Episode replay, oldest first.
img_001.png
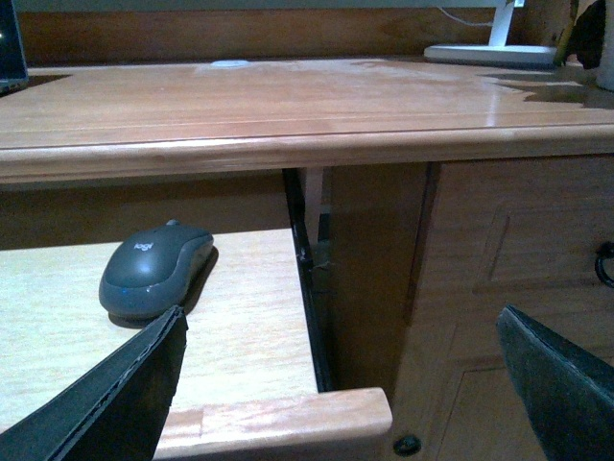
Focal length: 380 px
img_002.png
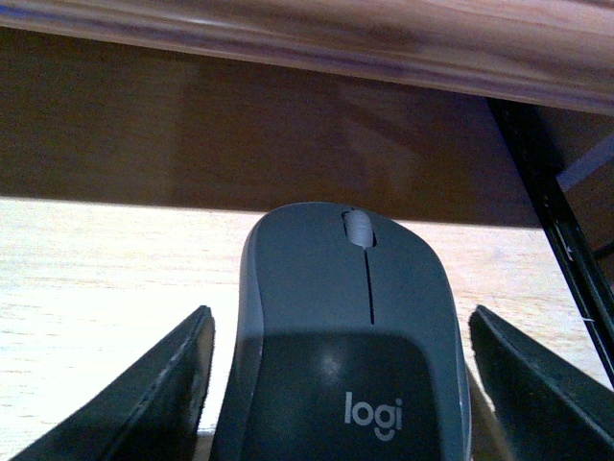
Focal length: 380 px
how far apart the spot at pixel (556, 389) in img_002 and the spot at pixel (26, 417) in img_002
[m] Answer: 0.115 m
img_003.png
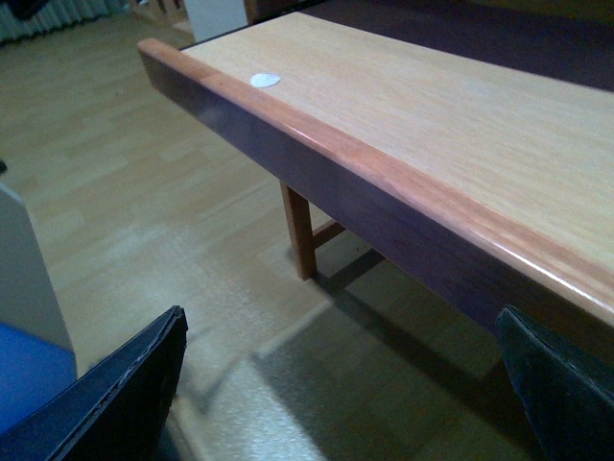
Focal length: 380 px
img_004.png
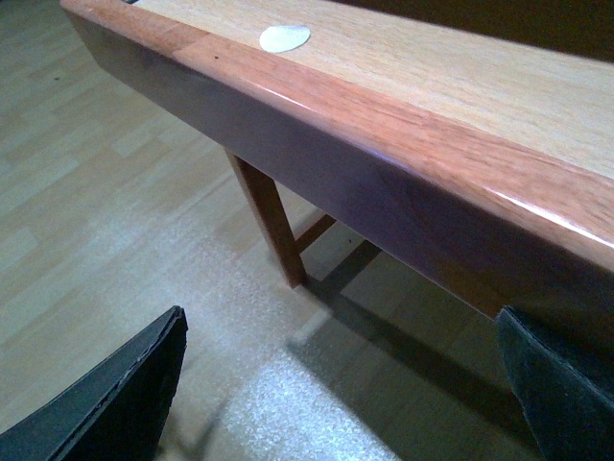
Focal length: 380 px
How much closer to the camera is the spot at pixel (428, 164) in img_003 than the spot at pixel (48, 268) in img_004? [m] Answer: 0.884 m
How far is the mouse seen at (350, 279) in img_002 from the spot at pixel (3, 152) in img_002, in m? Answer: 0.124 m
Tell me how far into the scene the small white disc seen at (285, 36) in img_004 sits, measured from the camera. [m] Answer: 0.190 m
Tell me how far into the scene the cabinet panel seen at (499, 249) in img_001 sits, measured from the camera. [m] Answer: 0.378 m
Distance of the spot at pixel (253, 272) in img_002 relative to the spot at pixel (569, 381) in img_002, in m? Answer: 0.069 m
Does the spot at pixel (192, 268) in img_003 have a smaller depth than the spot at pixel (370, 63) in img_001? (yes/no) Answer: No
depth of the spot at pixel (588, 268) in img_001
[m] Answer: 0.406 m
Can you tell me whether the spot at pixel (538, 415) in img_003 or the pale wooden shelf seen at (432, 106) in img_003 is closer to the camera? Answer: The spot at pixel (538, 415) in img_003
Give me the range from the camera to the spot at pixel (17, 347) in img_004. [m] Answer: 0.949 m
